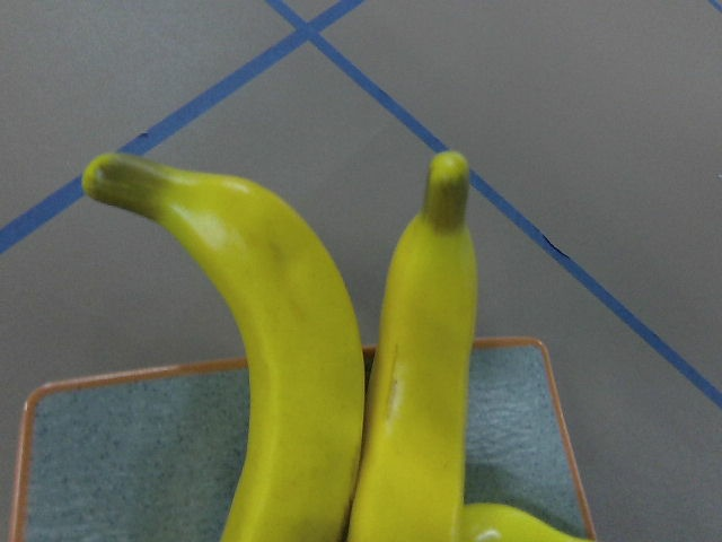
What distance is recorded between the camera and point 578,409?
305 millimetres

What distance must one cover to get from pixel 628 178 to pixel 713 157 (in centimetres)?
10.5

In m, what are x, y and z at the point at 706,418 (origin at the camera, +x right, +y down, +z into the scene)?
(0.220, 0.092, 0.332)

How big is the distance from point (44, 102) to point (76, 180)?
0.161ft

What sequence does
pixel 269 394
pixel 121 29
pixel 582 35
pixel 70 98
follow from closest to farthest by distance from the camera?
pixel 269 394, pixel 70 98, pixel 121 29, pixel 582 35

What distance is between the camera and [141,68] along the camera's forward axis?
11.72 inches

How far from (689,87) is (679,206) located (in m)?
0.14

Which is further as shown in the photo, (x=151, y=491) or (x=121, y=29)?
(x=121, y=29)

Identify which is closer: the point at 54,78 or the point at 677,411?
the point at 54,78

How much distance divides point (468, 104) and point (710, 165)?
22.2 cm

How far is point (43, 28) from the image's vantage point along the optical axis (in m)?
0.29

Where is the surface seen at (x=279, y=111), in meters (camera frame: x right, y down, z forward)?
(-0.050, -0.098, 0.317)

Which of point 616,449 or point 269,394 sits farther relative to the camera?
point 616,449

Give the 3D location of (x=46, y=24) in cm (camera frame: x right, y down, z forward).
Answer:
(-17.5, -13.9, 29.0)

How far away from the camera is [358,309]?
28.5 cm

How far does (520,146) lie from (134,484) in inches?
12.35

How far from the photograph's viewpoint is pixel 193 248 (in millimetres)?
170

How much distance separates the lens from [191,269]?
26.5 cm

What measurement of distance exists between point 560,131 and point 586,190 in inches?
1.94

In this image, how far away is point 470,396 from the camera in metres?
0.22

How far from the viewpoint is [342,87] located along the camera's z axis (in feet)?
1.11

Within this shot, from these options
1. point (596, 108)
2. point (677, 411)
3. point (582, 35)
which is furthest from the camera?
point (582, 35)

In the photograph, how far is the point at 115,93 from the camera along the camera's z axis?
287mm
